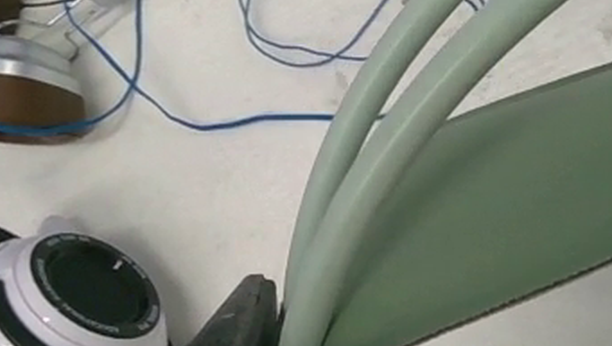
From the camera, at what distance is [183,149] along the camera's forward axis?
412mm

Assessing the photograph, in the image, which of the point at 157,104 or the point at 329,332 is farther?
the point at 157,104

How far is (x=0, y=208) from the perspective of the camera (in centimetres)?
46.3

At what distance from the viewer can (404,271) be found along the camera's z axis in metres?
0.104

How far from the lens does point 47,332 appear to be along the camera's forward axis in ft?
1.096

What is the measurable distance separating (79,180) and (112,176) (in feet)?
0.073

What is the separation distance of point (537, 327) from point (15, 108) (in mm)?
266

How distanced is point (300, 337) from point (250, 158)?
0.976 feet

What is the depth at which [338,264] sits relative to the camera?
0.102 meters

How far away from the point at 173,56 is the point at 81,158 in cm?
8.1

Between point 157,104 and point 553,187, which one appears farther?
point 157,104

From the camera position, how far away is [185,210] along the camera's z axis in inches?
16.21

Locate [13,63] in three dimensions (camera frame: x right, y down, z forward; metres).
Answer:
(-0.142, -0.053, 0.384)

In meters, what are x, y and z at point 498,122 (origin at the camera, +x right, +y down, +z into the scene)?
(0.029, -0.008, 0.119)

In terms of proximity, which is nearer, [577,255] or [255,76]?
[577,255]

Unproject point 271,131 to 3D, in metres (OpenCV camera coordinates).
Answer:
(-0.017, -0.020, 0.392)

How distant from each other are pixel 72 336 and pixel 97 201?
114 millimetres

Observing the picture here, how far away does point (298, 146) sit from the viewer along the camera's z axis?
0.386 metres

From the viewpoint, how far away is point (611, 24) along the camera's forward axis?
327 mm

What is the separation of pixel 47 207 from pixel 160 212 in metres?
0.077

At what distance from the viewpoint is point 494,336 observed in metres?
0.346
